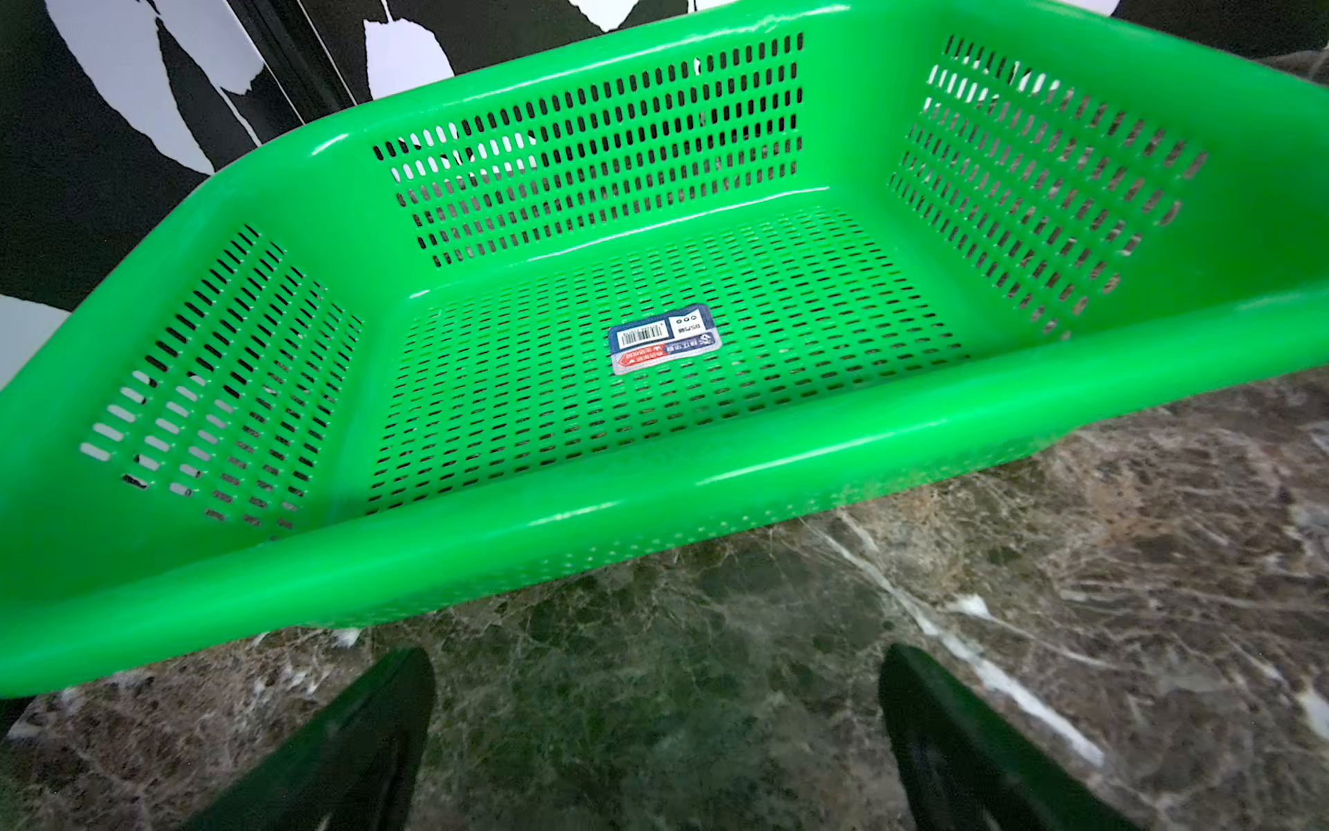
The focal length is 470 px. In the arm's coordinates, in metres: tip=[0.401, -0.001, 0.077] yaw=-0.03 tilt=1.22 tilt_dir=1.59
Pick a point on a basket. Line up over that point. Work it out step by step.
Basket: at (976, 217)
Going straight down, the gripper lands at: (687, 730)
Offset right in the picture: about 0.149 m
Offset up in the picture: about 0.178 m
Picture right, in the arm's axes = (cos(yaw), sin(yaw)) = (cos(-0.03), sin(-0.03)) = (1.000, -0.030)
Picture up, in the arm's axes = (-sin(yaw), cos(yaw)) = (0.030, 1.000)
Move = offset right * picture right + offset up * picture up = 0.149 * (1.000, -0.030) + 0.178 * (0.030, 1.000) = (0.154, 0.174) m
New position = tip + move = (0.401, -0.001) + (0.154, 0.174) = (0.555, 0.173) m
Length of the move = sqrt(0.154^2 + 0.174^2) = 0.232 m
Lined up before the move (within 0.02 m)? 0.232 >= 0.02, so no
